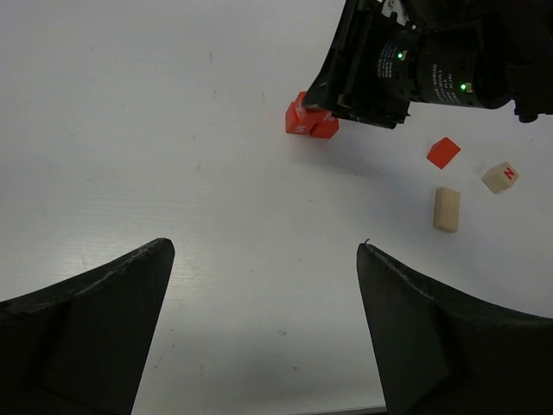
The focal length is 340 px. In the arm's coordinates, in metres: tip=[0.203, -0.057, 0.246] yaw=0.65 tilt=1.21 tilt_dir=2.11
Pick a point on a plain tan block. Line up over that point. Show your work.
Plain tan block: pixel (448, 199)
Where the gripper would land: (211, 290)
Offset right in the picture ≈ 0.314 m
Offset up in the picture ≈ 0.128 m
Picture right, in the arm's axes = (cos(yaw), sin(yaw)) = (cos(0.65), sin(0.65)) = (0.796, 0.605)
Picture up, in the arm's axes = (-sin(yaw), cos(yaw)) = (-0.605, 0.796)
Move = offset right × picture right + offset up × picture up = 0.314 × (0.796, 0.605) + 0.128 × (-0.605, 0.796) = (0.173, 0.292) m
New position = tip + move = (0.203, -0.057) + (0.173, 0.292) = (0.376, 0.235) m
Length of the move = √(0.173² + 0.292²) = 0.339 m
Lined up to begin with (within 0.02 m)? 0.339 ≥ 0.02, so no
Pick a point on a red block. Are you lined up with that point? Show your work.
Red block: pixel (444, 150)
Where the gripper would land: (211, 290)
Offset right in the picture ≈ 0.314 m
Offset up in the picture ≈ 0.200 m
Picture right, in the arm's axes = (cos(yaw), sin(yaw)) = (cos(0.65), sin(0.65)) = (0.796, 0.605)
Picture up, in the arm's axes = (-sin(yaw), cos(yaw)) = (-0.605, 0.796)
Move = offset right × picture right + offset up × picture up = 0.314 × (0.796, 0.605) + 0.200 × (-0.605, 0.796) = (0.129, 0.349) m
New position = tip + move = (0.203, -0.057) + (0.129, 0.349) = (0.332, 0.292) m
Length of the move = √(0.129² + 0.349²) = 0.372 m
Lined up (within 0.02 m)? 0.372 ≥ 0.02, so no
